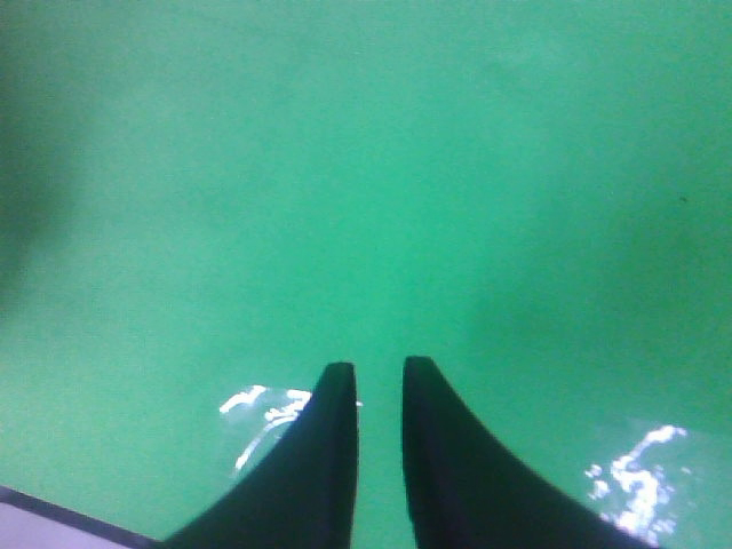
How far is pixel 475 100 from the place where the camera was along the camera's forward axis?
209 mm

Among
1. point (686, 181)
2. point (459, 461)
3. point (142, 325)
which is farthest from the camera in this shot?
point (142, 325)

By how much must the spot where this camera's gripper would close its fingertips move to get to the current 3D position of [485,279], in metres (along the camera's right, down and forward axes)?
(0.044, -0.022, 0.091)

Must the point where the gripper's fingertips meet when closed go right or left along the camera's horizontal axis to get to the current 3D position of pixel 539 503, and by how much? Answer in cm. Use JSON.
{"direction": "right", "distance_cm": 2.1}

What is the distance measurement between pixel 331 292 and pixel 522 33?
118mm

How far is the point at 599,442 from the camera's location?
0.674 ft

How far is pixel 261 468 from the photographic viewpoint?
0.077 metres

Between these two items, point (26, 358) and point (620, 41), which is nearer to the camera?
point (620, 41)

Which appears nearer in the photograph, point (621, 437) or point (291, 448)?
point (291, 448)

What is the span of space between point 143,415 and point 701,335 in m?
0.218

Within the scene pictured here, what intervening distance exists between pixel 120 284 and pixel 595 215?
19.1 centimetres

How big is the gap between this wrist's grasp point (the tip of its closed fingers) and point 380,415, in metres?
0.105

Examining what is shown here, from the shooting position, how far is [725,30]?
0.193 m

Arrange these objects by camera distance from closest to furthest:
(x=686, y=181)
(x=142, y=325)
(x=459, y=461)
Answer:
(x=459, y=461), (x=686, y=181), (x=142, y=325)

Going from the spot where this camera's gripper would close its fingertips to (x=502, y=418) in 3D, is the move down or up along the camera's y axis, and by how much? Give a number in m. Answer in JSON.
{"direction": "down", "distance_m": 0.029}

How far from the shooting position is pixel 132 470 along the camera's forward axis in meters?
0.245

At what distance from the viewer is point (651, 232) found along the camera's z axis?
20.0 centimetres

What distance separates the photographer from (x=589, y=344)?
0.205 meters

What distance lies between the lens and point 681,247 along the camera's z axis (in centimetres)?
19.8

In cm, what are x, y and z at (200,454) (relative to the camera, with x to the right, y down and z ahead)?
(-6.9, 8.3, 23.9)

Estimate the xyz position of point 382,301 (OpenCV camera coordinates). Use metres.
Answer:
(0.006, 0.018, 0.219)

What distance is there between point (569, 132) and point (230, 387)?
0.532ft

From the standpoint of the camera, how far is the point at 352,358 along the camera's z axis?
22.2cm

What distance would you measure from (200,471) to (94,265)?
0.098 metres

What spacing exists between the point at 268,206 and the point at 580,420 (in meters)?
0.141

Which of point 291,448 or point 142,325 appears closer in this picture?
point 291,448

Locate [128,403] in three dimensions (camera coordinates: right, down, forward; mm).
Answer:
(-101, 64, 245)
